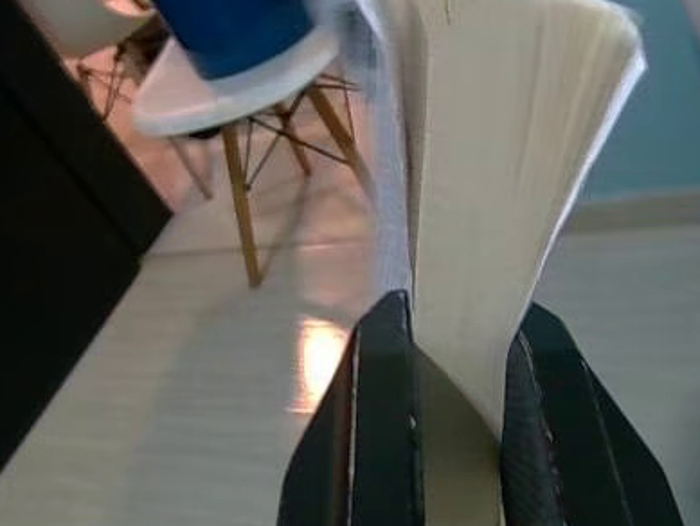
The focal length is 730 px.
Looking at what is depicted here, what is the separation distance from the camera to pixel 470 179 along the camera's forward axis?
0.271ft

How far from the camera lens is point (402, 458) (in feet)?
0.234

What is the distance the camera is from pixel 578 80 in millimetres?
79

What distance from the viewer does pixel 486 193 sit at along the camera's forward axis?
0.271ft

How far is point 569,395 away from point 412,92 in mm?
38

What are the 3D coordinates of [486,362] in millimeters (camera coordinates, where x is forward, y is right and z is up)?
(85, 16, -12)

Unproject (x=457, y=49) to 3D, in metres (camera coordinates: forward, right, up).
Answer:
(0.081, 0.012, 0.024)

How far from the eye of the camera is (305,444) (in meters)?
0.077

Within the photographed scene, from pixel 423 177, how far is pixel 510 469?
3.4cm

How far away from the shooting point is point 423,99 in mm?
83

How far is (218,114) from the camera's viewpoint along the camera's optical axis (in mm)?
1078

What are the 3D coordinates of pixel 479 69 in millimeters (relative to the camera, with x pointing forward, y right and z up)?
(81, 15, 22)

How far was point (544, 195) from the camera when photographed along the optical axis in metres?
0.082

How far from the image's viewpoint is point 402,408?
7.6cm

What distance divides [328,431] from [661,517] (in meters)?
0.033

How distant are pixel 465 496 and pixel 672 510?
0.091 ft
